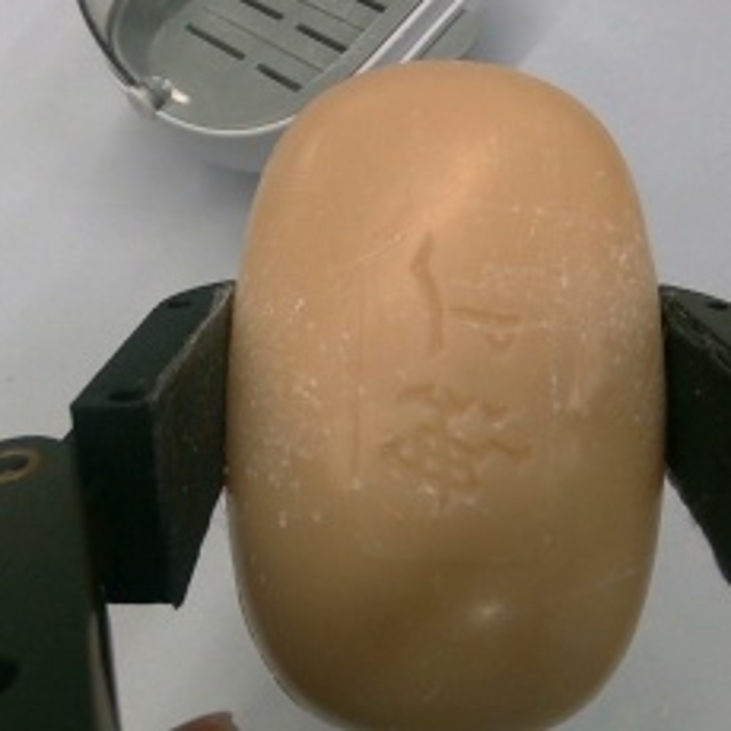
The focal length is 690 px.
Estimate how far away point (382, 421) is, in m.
0.081
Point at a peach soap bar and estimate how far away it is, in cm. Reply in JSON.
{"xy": [446, 354], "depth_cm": 8.2}
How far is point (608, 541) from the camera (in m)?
0.085
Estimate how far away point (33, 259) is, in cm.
21.8
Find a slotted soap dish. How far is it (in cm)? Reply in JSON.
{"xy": [227, 39], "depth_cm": 19.2}
